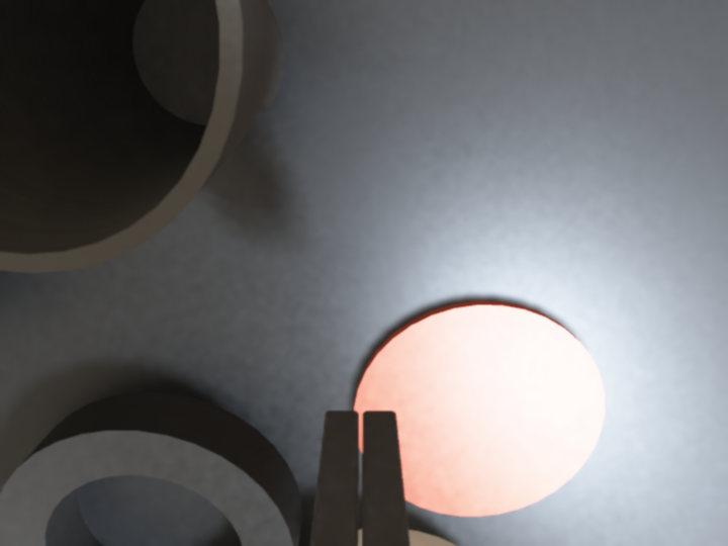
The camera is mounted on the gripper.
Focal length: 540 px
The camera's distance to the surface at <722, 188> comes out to 177 mm.
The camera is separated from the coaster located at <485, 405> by 203 mm.
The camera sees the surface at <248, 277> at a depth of 191 mm.
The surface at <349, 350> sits 200 mm from the camera.
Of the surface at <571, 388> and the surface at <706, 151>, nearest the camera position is the surface at <706, 151>.
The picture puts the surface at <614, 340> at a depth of 197 mm.
